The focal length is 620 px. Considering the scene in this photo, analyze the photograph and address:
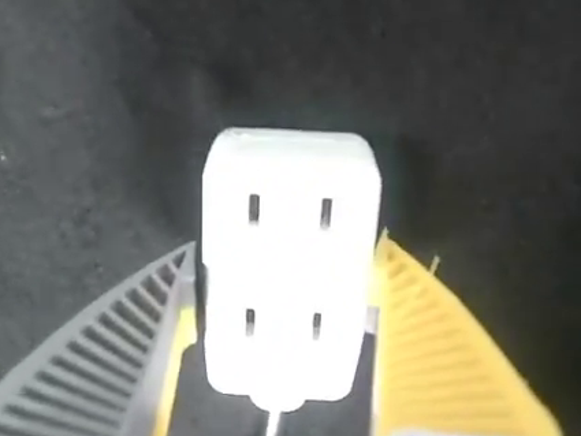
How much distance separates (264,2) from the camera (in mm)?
104

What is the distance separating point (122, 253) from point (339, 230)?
0.153 ft

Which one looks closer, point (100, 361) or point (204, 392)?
point (100, 361)

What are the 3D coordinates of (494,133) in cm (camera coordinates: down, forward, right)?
(-1.6, 11.6, 3.7)

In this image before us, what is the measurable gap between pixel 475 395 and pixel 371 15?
0.06m

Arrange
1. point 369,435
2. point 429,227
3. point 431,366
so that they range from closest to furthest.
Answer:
point 431,366, point 429,227, point 369,435

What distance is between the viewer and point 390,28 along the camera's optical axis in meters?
0.11

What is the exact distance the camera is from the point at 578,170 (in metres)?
0.12

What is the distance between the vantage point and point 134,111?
0.366 feet

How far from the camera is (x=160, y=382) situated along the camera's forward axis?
0.10 meters

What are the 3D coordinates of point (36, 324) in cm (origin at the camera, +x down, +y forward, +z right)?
(2.3, 13.2, -5.5)

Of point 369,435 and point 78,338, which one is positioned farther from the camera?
point 369,435

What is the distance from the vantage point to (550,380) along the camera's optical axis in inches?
5.60

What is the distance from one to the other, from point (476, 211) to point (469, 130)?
1.7 centimetres

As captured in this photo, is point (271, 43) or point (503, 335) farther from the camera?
point (503, 335)

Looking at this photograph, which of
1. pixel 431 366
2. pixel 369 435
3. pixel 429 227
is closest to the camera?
pixel 431 366

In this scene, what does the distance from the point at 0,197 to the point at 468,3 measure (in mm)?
93

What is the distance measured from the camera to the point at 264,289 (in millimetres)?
111

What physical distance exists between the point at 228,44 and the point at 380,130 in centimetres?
3.2

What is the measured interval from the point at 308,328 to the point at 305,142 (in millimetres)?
34

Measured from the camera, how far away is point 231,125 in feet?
0.37

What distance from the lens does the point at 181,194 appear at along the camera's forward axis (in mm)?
120

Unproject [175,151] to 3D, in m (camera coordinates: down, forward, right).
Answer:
(-0.013, 0.115, -0.022)
